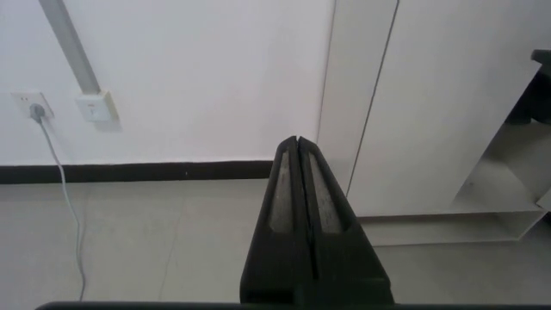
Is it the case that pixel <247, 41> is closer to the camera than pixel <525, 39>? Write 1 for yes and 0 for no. 0
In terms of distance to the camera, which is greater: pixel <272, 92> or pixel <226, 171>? pixel <226, 171>
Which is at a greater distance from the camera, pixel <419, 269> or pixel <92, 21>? pixel <419, 269>
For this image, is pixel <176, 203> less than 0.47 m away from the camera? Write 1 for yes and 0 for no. 0
